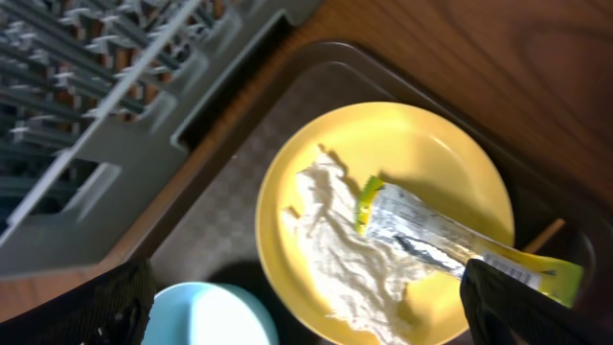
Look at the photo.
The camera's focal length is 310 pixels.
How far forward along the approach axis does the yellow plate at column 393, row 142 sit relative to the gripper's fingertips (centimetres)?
16.2 cm.
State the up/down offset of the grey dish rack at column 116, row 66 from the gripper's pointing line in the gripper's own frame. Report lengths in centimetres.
3.7 cm up.
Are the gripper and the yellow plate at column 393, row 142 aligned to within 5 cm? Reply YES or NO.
NO.
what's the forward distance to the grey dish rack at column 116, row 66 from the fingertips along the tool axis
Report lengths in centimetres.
26.0 cm.
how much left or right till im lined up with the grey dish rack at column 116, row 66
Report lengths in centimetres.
19.5 cm to the left.
